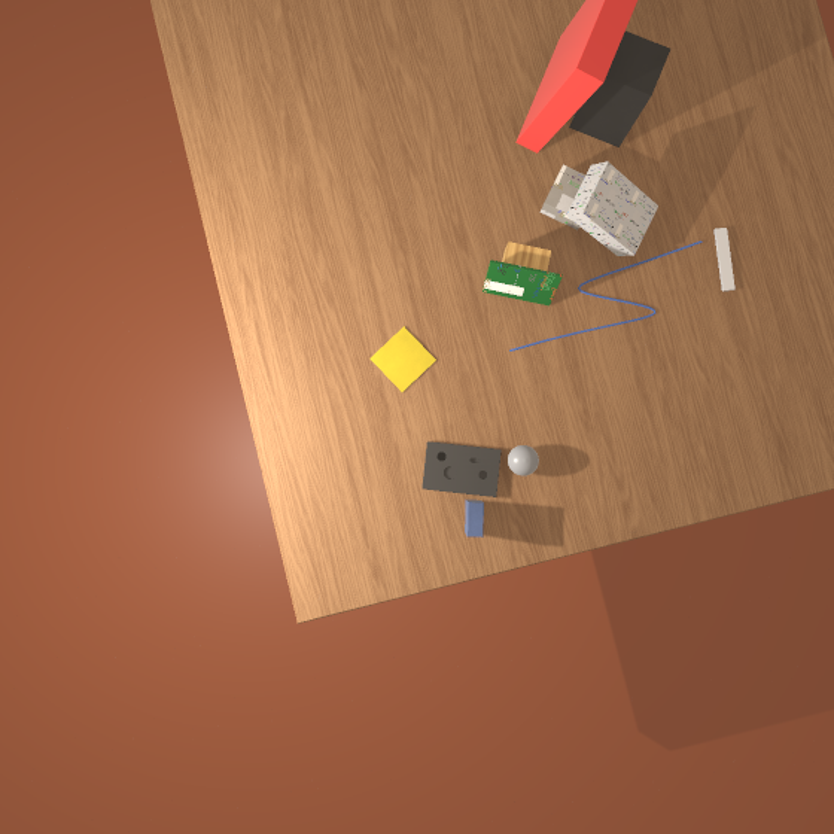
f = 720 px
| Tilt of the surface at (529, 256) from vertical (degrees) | 90 |
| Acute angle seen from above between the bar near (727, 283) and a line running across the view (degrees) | 84 |
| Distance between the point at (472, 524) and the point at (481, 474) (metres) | 0.087 |
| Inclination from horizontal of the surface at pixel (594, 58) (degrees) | 11 |
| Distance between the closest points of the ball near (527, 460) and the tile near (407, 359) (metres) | 0.166 |
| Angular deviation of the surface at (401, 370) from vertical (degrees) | 90 |
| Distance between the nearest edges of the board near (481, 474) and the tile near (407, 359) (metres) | 0.078 |
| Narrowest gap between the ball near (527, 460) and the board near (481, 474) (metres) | 0.011 |
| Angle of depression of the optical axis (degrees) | 87 |
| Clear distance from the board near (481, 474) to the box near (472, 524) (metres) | 0.007 |
